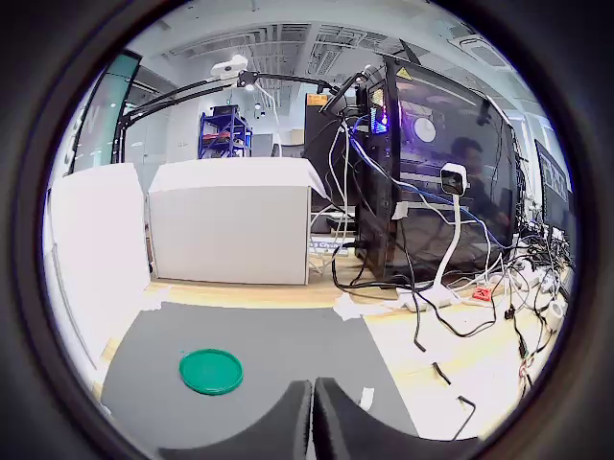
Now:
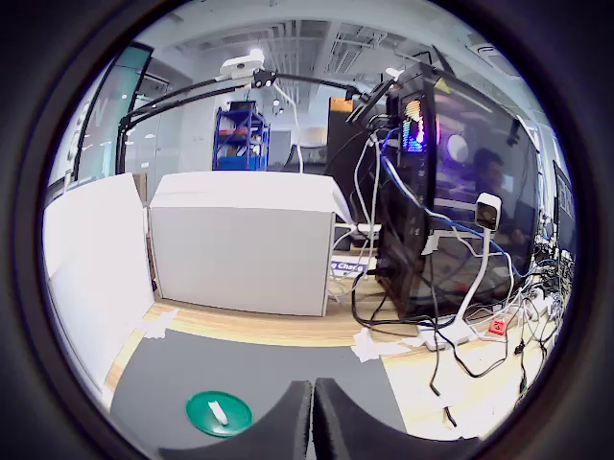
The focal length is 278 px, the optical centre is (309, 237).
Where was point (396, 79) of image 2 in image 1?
[364, 72]
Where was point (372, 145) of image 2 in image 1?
[343, 130]
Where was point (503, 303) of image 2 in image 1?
[484, 271]
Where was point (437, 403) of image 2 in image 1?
[425, 359]
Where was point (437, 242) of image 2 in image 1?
[407, 211]
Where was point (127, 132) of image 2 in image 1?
[126, 130]
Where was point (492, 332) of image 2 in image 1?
[476, 297]
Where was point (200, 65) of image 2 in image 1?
[185, 73]
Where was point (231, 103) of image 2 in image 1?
[214, 108]
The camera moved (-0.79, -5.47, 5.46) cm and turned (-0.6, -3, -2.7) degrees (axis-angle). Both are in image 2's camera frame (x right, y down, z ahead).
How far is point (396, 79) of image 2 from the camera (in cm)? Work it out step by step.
Match in image 1: (364, 72)
Lens distortion: too large to triangulate
Depth by eye ~ 40.8 cm
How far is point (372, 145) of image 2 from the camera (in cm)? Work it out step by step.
Match in image 1: (343, 130)
Lens distortion: too large to triangulate
Depth by eye ~ 50.4 cm
